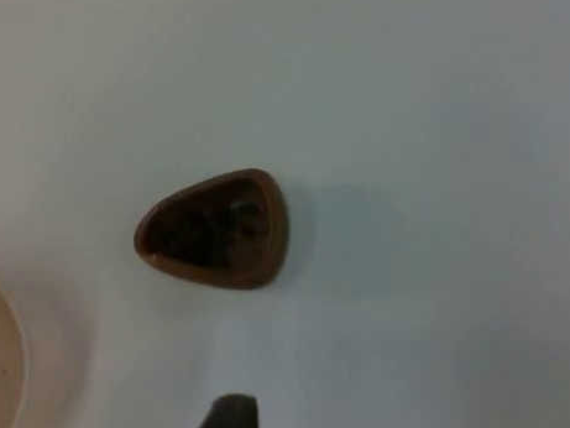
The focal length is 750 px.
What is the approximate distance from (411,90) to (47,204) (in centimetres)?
25.1

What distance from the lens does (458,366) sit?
0.409 meters

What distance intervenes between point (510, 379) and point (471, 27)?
0.238 meters

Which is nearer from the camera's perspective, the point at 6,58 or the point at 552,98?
the point at 552,98

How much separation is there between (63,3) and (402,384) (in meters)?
0.387

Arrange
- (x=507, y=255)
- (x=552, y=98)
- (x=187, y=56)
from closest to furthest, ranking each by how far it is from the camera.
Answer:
(x=507, y=255), (x=552, y=98), (x=187, y=56)

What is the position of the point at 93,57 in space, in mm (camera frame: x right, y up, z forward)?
(-139, 113, 556)

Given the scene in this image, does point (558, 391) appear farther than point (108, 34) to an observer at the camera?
No

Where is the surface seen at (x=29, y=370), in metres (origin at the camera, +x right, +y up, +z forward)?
(-0.153, -0.094, 0.452)

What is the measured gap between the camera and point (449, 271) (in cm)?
43.4

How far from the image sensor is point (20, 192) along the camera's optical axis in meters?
0.513

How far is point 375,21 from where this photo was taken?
52.5 cm

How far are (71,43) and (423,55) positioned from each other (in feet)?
0.844

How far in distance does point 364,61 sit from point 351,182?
9.3cm

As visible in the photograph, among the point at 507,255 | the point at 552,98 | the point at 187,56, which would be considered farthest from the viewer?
the point at 187,56

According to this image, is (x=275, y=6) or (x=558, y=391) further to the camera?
(x=275, y=6)

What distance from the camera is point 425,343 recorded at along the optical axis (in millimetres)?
418

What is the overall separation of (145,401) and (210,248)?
0.098m

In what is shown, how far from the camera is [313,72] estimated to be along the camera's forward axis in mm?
515

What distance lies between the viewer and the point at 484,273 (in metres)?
0.430

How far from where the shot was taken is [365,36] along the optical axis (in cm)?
52.1

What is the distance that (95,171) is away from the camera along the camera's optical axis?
510 millimetres

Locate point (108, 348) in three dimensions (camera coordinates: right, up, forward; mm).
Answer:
(-106, -81, 451)
